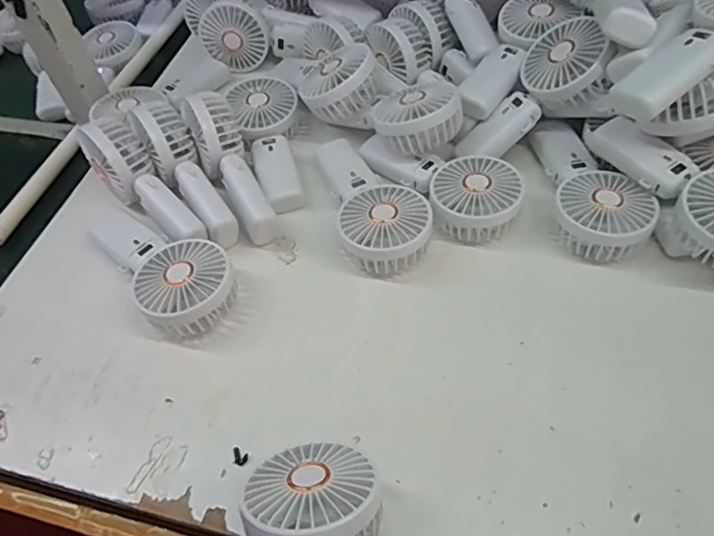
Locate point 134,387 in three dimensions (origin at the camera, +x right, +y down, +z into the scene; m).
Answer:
(-0.189, 0.102, 0.480)

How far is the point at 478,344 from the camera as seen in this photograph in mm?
478

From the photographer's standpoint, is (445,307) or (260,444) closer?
(260,444)

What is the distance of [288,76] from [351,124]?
151mm

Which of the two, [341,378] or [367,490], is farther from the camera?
[341,378]

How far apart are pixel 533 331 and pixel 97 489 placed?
371mm

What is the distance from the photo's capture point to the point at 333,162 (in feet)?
1.949

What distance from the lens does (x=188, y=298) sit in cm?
48.5

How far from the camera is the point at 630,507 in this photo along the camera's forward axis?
0.391m

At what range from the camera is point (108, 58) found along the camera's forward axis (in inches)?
31.59

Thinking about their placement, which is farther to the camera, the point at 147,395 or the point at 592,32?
the point at 592,32

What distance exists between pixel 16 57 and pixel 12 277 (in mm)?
522

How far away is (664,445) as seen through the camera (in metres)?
0.418

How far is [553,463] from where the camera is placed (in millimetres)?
415

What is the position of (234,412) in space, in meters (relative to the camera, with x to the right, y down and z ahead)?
(-0.100, 0.117, 0.457)

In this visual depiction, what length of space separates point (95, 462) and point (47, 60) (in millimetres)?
435

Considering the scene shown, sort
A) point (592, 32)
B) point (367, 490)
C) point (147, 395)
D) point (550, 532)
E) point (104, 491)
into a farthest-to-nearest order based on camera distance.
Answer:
point (592, 32) → point (147, 395) → point (104, 491) → point (550, 532) → point (367, 490)

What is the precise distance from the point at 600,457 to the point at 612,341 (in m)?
0.104

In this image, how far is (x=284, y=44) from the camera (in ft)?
2.384

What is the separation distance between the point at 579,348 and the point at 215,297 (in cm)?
30.9

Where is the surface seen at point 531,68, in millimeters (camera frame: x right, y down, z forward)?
(178, -203, 573)

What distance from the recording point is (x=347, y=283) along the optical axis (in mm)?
526

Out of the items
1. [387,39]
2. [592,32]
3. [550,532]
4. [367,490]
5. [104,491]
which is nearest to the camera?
[367,490]
